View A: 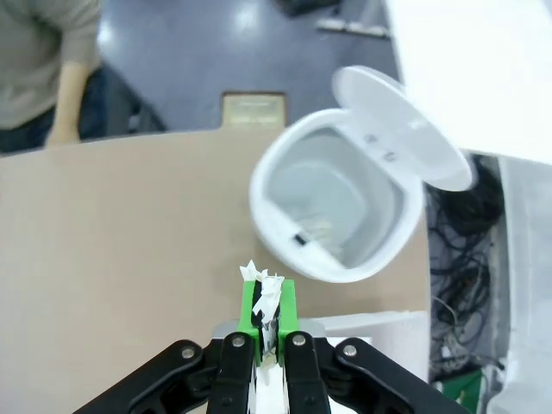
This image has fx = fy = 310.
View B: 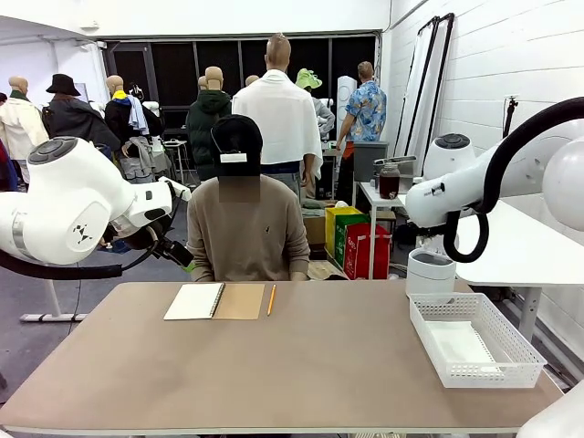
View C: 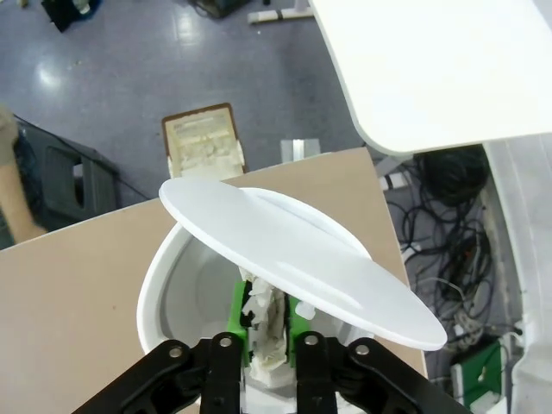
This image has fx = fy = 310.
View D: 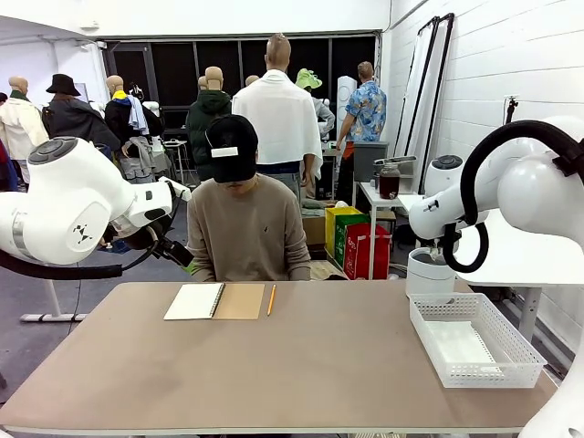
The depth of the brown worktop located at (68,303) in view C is 28.1 centimeters.
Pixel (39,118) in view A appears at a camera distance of 52.7 centimeters.
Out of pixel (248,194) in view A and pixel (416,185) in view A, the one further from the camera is pixel (248,194) in view A.
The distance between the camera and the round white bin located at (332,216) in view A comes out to 37.5 centimeters.
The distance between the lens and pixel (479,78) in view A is 43.3 centimeters.
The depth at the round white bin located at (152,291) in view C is 16.4 centimeters.
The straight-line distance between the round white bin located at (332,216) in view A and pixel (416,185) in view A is 13.9 centimeters.
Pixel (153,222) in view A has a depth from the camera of 36.4 centimeters.
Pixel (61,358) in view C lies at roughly 27.2 centimeters from the camera.
